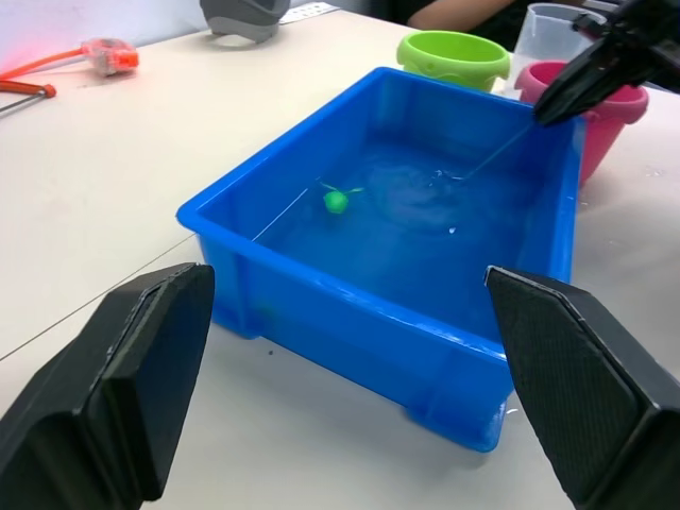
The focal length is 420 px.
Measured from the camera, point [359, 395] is 24 cm away.
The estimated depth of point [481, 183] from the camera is 40 cm.
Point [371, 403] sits 24 cm from the camera.
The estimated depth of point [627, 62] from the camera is 29 cm.
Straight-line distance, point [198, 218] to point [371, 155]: 24 cm.
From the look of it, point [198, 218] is 21 cm from the camera.
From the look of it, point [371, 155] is 42 cm from the camera.
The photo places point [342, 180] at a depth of 38 cm.
